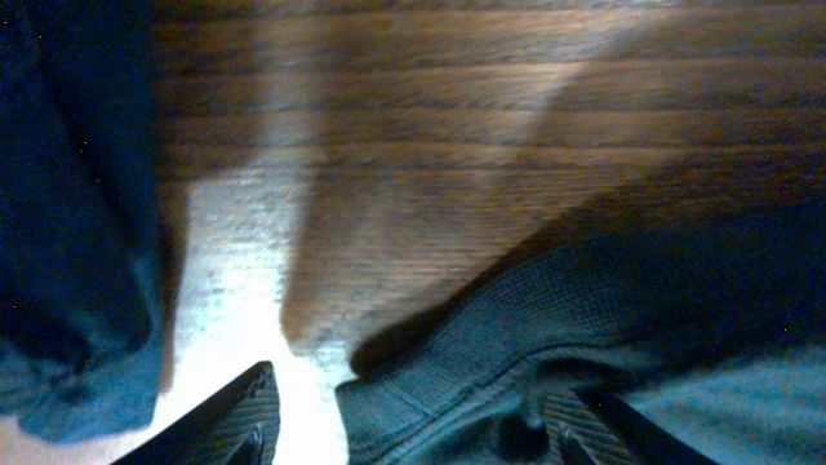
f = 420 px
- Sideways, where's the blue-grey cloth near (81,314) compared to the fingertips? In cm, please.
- About 6.2 cm to the left, I think.
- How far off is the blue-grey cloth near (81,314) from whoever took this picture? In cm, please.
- That's 7.8 cm.
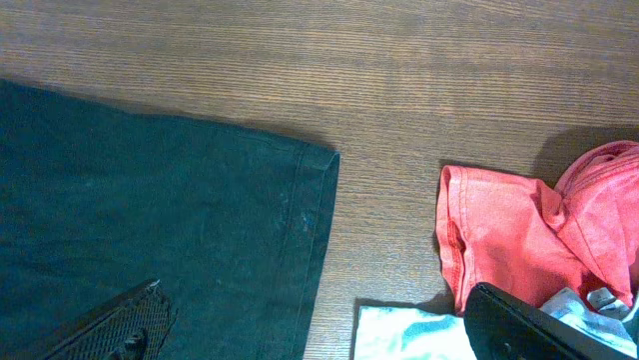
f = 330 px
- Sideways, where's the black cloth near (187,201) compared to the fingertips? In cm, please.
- About 10.0 cm to the left, I think.
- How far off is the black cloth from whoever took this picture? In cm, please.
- That's 24.8 cm.
